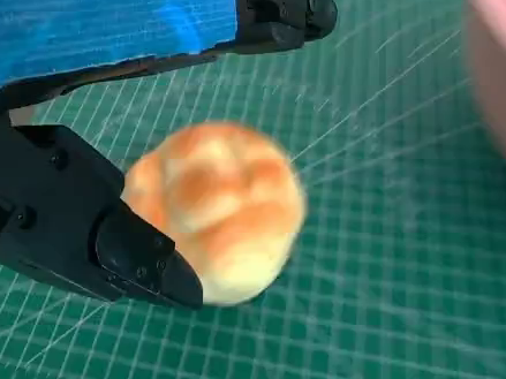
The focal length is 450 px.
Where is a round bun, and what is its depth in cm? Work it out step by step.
Location: (214, 209)
Opposite edges: (171, 134), (279, 273)
Apparent span = √((279 − 171)² + (273 − 134)²) = 176 px
True span ≈ 7.1 cm
Distance = focal length × true span ÷ apparent span = 450 × 7.1 ÷ 176 = 18.2 cm
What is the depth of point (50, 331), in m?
0.192
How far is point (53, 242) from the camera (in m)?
0.080
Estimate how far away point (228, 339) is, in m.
0.182
